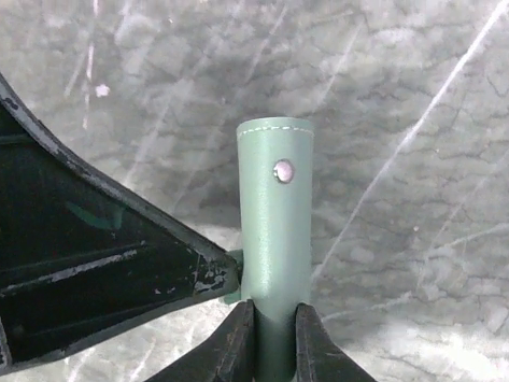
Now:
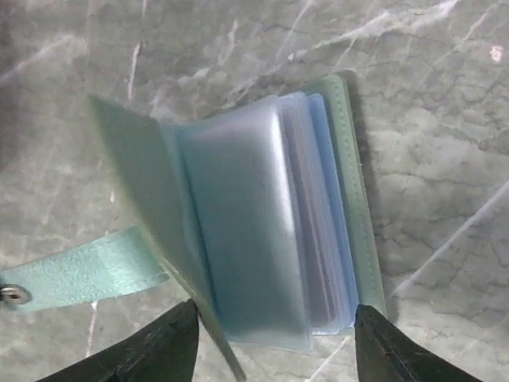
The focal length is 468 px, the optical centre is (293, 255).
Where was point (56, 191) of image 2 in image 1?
hidden
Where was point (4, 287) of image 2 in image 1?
moved
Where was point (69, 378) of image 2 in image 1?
on the gripper
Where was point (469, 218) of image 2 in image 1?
[463, 57]
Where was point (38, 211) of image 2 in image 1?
out of view
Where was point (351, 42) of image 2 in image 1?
out of view
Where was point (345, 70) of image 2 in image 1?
out of view
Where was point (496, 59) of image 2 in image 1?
out of view
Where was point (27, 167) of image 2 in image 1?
out of view
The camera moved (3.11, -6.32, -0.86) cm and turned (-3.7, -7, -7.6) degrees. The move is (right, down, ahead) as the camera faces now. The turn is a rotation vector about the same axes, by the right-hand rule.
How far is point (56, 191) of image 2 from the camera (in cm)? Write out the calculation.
In image 1: hidden, so can't triangulate
Depth by eye ~ 27.1 cm
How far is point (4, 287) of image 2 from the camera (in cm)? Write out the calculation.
In image 1: it moved, so can't triangulate
Depth by eye ~ 17.5 cm
